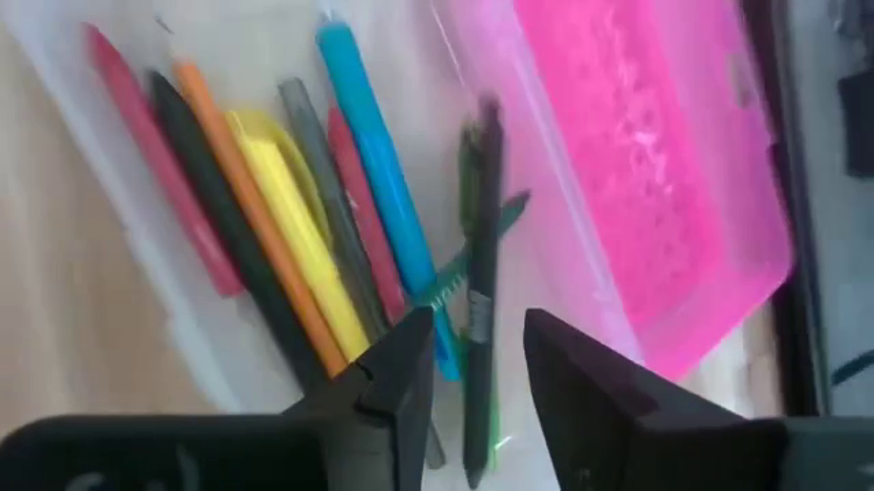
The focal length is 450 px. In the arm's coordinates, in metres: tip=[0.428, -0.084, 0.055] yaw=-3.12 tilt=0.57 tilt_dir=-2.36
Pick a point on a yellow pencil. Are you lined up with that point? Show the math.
Yellow pencil: pixel (256, 137)
Where the gripper would land: (404, 303)
Offset right in the image ~ -0.050 m
Offset up in the image ~ 0.054 m
Image right, in the arm's axes = (cos(yaw), sin(yaw)) = (cos(-3.12), sin(-3.12)) = (-1.000, -0.022)
Image up, in the arm's axes = (-sin(yaw), cos(yaw)) = (0.022, -1.000)
Move = offset right * image right + offset up * image up = -0.050 * (-1.000, -0.022) + 0.054 * (0.022, -1.000) = (0.051, -0.053) m
New position = tip + move = (0.428, -0.084) + (0.051, -0.053) = (0.479, -0.137) m
Length of the move = sqrt(0.051**2 + (-0.053)**2) = 0.074 m
Lined up (within 0.02 m)? 0.074 >= 0.02, so no
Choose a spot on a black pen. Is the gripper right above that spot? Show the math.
Black pen: pixel (486, 158)
Where the gripper would land: (404, 303)
Offset right in the image ~ 0.032 m
Offset up in the image ~ 0.054 m
Image right, in the arm's axes = (cos(yaw), sin(yaw)) = (cos(-3.12), sin(-3.12)) = (-1.000, -0.022)
Image up, in the arm's axes = (-sin(yaw), cos(yaw)) = (0.022, -1.000)
Move = offset right * image right + offset up * image up = 0.032 * (-1.000, -0.022) + 0.054 * (0.022, -1.000) = (-0.031, -0.055) m
New position = tip + move = (0.428, -0.084) + (-0.031, -0.055) = (0.397, -0.139) m
Length of the move = sqrt((-0.031)**2 + (-0.055)**2) = 0.063 m
Lined up (within 0.02 m)? 0.063 >= 0.02, so no
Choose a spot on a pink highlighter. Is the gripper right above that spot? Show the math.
Pink highlighter: pixel (107, 60)
Where the gripper would land: (404, 303)
Offset right in the image ~ -0.089 m
Offset up in the image ~ 0.072 m
Image right, in the arm's axes = (cos(yaw), sin(yaw)) = (cos(-3.12), sin(-3.12)) = (-1.000, -0.022)
Image up, in the arm's axes = (-sin(yaw), cos(yaw)) = (0.022, -1.000)
Move = offset right * image right + offset up * image up = -0.089 * (-1.000, -0.022) + 0.072 * (0.022, -1.000) = (0.091, -0.070) m
New position = tip + move = (0.428, -0.084) + (0.091, -0.070) = (0.519, -0.154) m
Length of the move = sqrt(0.091**2 + (-0.070)**2) = 0.115 m
Lined up (within 0.02 m)? 0.115 >= 0.02, so no
